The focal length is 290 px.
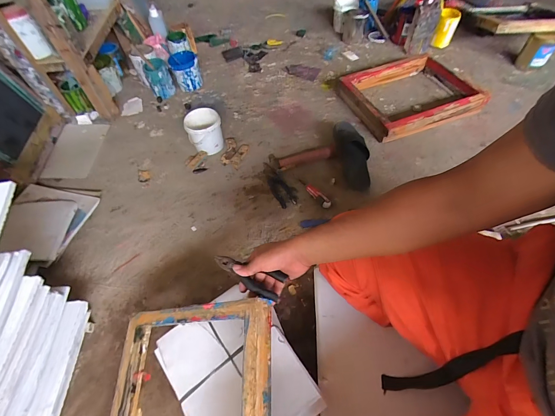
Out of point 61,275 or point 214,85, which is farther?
point 214,85

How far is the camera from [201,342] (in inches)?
22.91

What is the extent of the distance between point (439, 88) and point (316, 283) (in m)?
0.942

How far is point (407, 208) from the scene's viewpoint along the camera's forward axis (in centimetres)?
40.5

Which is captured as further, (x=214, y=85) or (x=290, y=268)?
(x=214, y=85)

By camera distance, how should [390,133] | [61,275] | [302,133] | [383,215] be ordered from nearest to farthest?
1. [383,215]
2. [61,275]
3. [390,133]
4. [302,133]

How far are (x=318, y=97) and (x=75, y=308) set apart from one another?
3.423ft

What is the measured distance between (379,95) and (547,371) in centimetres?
102.4

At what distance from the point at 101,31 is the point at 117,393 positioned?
3.880 feet

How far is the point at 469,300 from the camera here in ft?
1.480

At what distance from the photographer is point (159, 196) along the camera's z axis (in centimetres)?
94.4

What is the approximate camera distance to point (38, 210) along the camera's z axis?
862 millimetres

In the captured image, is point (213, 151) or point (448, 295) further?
point (213, 151)

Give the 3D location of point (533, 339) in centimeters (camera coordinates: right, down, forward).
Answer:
(30.6, 15.7, 34.7)

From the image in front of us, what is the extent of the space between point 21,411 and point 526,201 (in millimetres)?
869

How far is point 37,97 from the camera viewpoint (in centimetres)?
99.6

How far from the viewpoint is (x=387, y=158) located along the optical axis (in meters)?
0.966

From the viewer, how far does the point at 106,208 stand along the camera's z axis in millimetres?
917

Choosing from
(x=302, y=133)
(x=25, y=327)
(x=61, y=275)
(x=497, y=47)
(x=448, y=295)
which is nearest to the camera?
(x=448, y=295)

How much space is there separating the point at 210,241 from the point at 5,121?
2.411 ft

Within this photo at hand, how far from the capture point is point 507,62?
1.143 metres

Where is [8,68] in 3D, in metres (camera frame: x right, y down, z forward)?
(-0.854, -0.443, 0.923)

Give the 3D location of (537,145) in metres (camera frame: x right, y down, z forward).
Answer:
(0.247, -0.059, 0.276)
